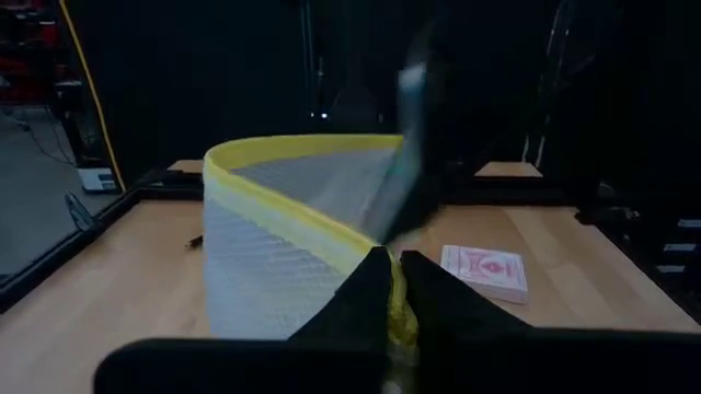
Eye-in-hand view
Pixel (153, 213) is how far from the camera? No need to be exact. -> 57 centimeters
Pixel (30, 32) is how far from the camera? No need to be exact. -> 222 centimeters
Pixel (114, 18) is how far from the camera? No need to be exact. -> 117 centimeters
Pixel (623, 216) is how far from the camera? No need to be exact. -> 58 centimeters
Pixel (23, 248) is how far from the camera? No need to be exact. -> 201 centimeters
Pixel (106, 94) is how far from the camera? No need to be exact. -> 129 centimeters
